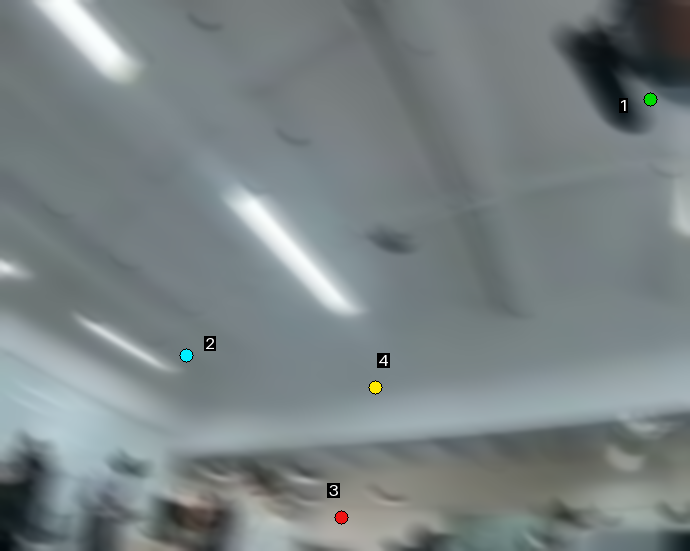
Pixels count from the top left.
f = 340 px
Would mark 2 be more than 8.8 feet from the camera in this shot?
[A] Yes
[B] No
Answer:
[A] Yes
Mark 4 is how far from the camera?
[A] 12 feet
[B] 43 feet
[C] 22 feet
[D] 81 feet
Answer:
[A] 12 feet
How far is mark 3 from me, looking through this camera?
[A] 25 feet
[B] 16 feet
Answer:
[B] 16 feet
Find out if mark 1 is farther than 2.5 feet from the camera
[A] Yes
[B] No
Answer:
[A] Yes
